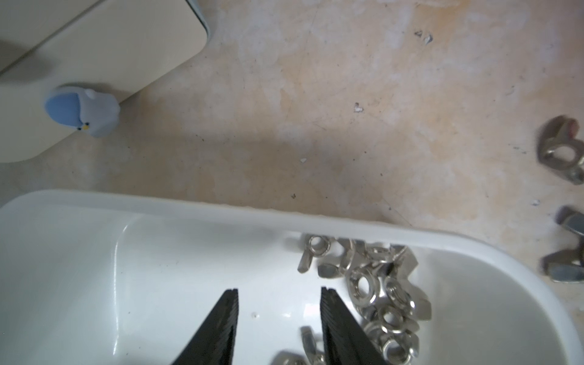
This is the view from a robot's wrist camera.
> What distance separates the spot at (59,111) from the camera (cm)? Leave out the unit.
10.8
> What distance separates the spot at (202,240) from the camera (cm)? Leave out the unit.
14.4
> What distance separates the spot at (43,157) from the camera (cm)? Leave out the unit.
15.5
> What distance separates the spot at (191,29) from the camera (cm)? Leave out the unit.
11.6
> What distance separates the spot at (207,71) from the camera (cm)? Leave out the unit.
13.8
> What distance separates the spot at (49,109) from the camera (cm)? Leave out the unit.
10.7
